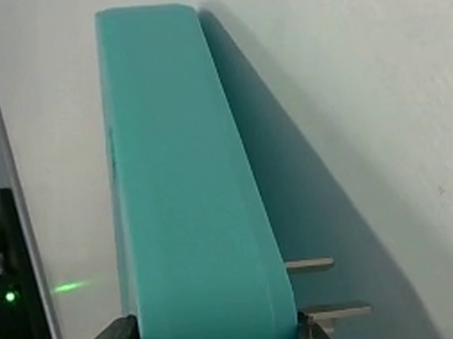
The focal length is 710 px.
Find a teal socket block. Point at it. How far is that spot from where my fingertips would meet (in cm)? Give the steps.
Where the fingertips would meet: at (218, 331), depth ≈ 14.9 cm
Teal socket block: at (206, 291), depth ≈ 13.6 cm
Forward = object depth - fingertip depth = 13.6 - 14.9 = -1.3 cm
Right of the fingertips ≈ -0.2 cm
Down from the fingertips ≈ -0.9 cm
Distance = sqrt(forward^2 + right^2 + down^2) = sqrt((-1.3)^2 + (-0.2)^2 + (-0.9)^2) = 1.6 cm
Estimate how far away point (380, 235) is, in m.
0.157
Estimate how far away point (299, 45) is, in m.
0.175
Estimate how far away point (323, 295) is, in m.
0.181
